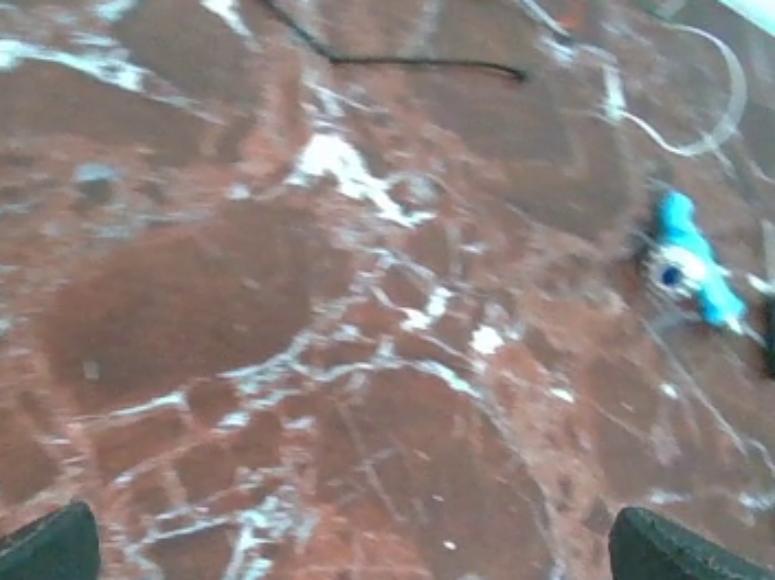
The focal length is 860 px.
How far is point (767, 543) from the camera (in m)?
0.618
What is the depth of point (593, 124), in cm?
60.5
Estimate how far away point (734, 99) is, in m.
0.742
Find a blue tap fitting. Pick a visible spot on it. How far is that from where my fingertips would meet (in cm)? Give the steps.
Where the fingertips would meet: pixel (319, 512), depth ≈ 15.0 cm
Blue tap fitting: pixel (688, 269), depth ≈ 56.9 cm
Forward = object depth - fingertip depth = 56.9 - 15.0 = 41.9 cm
Right of the fingertips ≈ 22.7 cm
Down from the fingertips ≈ -11.1 cm
Distance = √(forward² + right² + down²) = √(41.9² + 22.7² + (-11.1)²) = 48.9 cm
